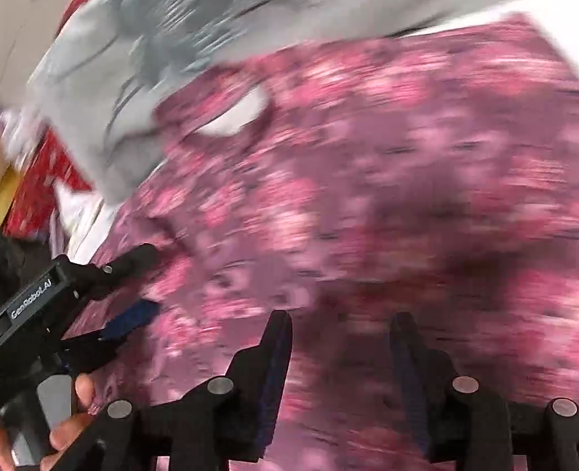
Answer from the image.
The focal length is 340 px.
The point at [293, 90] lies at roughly 25.8 centimetres from the camera.
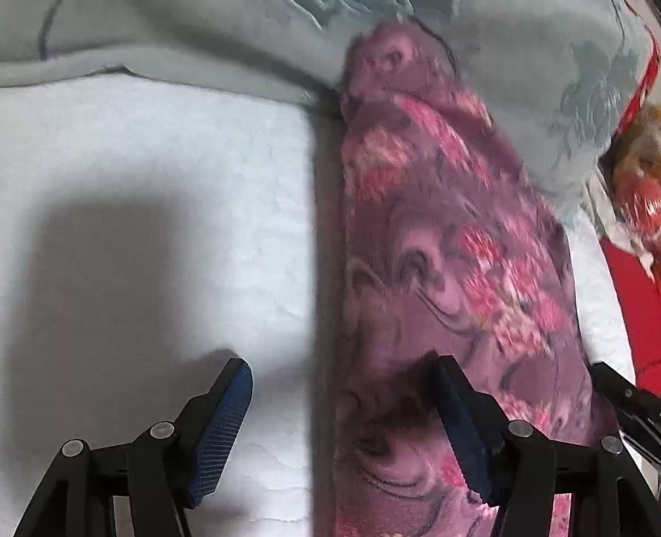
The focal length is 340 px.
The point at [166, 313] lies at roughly 13.0 centimetres from the camera.
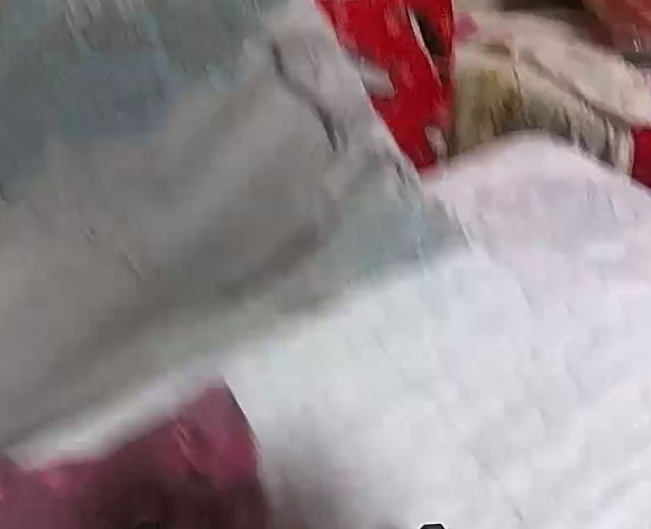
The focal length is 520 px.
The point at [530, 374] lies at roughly 16.4 centimetres from the camera.
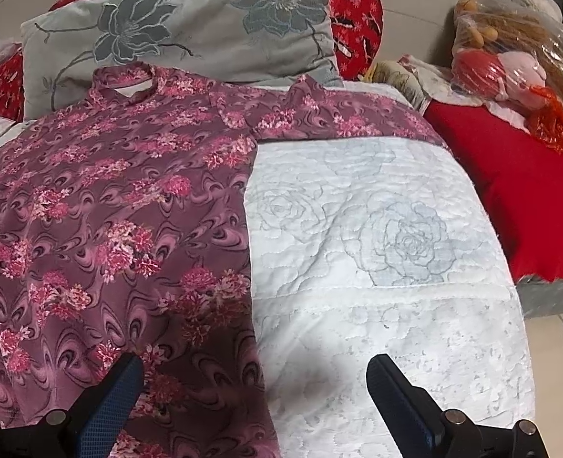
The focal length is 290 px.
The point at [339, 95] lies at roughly 41.2 centimetres from the camera.
